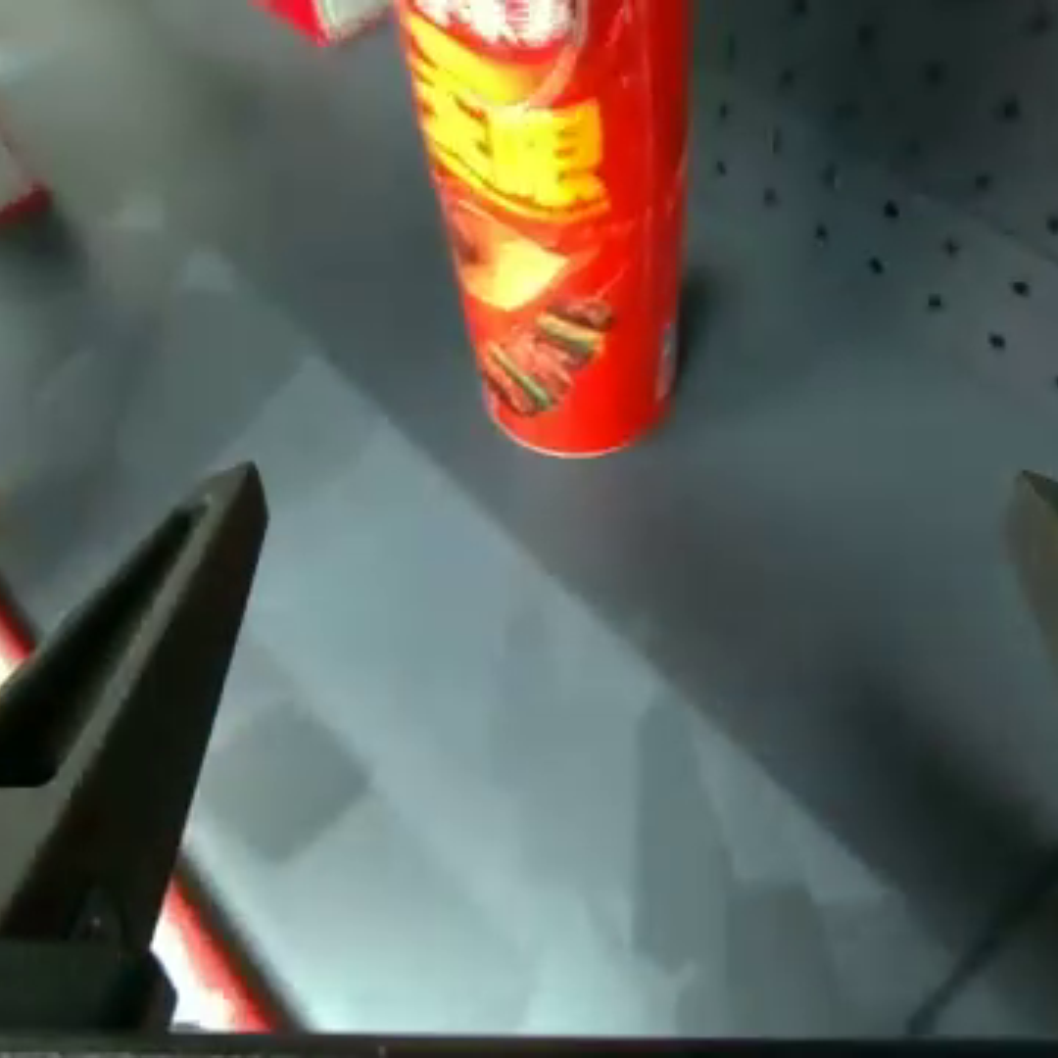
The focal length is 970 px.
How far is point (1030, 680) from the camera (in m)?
0.28
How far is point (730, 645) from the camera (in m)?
0.29
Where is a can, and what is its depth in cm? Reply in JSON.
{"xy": [548, 74], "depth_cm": 20.1}
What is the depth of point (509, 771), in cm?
28.0
